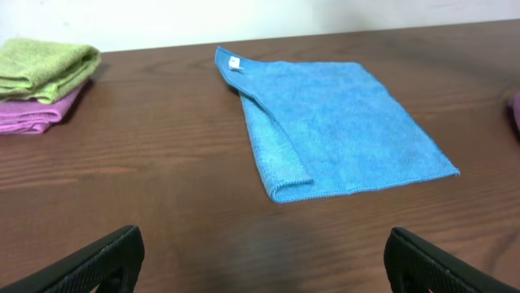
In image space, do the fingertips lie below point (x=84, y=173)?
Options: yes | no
yes
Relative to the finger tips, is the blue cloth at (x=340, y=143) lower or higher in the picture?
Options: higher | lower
higher
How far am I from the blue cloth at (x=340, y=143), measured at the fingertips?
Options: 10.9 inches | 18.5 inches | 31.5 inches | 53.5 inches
10.9 inches
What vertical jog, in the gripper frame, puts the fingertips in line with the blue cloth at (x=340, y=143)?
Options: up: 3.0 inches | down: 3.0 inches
down: 3.0 inches
